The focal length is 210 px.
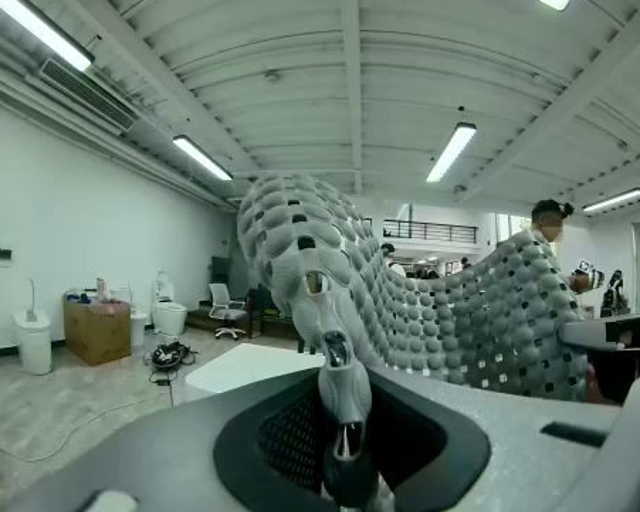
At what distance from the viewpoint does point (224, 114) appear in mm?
2131

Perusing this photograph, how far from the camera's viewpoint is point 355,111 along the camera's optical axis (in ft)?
5.855

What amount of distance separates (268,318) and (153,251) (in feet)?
7.550

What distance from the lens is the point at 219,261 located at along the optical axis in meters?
4.838

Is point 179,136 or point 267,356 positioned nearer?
point 267,356

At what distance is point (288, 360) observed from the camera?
1410 mm

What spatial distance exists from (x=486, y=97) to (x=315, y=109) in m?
1.691

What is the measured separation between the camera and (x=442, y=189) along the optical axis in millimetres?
3478

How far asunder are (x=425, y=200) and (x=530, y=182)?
6.221 ft

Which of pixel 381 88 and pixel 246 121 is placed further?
pixel 246 121

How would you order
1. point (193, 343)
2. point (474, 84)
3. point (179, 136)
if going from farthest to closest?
point (193, 343)
point (179, 136)
point (474, 84)

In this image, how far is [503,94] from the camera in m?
1.255

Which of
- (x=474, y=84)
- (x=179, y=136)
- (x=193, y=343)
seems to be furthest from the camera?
(x=193, y=343)

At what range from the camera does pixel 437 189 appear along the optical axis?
11.476ft

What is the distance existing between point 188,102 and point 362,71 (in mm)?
1694

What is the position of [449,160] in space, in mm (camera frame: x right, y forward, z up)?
(1442, 2066, 1109)

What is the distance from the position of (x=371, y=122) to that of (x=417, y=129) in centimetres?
54.7

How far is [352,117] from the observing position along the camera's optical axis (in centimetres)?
187.0

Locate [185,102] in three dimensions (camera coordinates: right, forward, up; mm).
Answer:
(-1366, 1719, 1510)

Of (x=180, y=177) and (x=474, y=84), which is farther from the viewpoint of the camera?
(x=180, y=177)

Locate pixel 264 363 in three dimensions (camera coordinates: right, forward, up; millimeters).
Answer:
(-385, 1339, -721)

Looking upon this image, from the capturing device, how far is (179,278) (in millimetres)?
3854

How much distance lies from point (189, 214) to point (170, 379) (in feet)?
10.497
